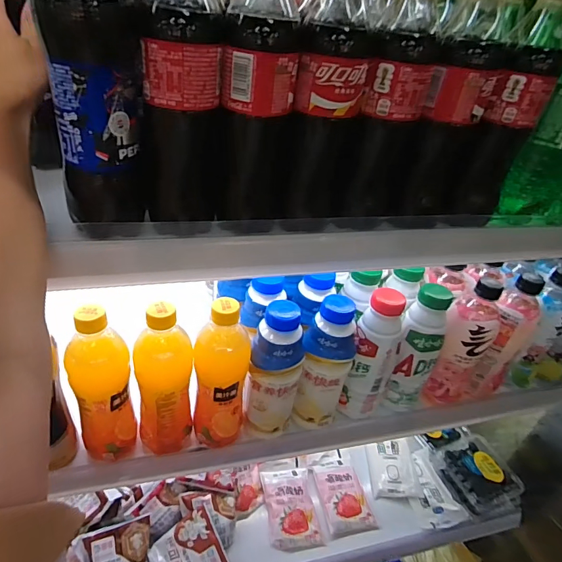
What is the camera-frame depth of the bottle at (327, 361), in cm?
51.0
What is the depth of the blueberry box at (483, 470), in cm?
78.3
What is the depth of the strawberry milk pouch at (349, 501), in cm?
75.4
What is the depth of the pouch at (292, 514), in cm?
72.5
